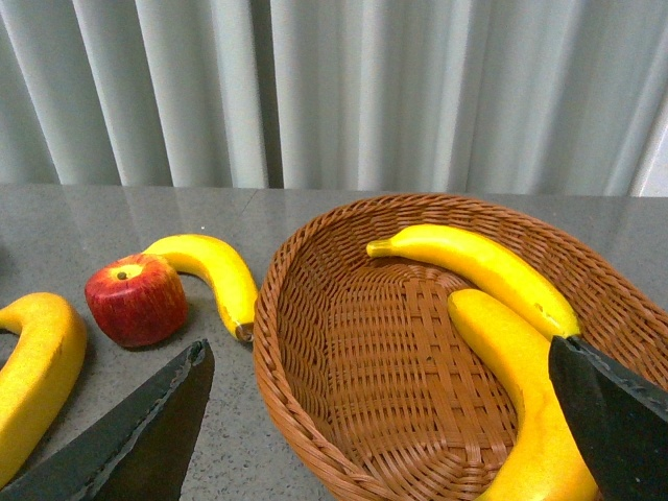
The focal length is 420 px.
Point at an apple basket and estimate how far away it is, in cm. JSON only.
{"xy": [374, 390], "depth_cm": 27.5}
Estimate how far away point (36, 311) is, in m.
0.312
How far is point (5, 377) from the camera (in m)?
0.252
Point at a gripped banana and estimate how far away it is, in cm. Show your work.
Pixel: (467, 253)
Opposite edges: (398, 233), (575, 315)
Size in the image = sqrt((575 - 398)**2 + (315 - 233)**2) = 195 px
Actual size ~ 16.5 cm
Depth = focal length * actual size / size in the image = 420 * 16.5 / 195 = 35.5 cm
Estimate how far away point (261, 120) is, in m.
0.588
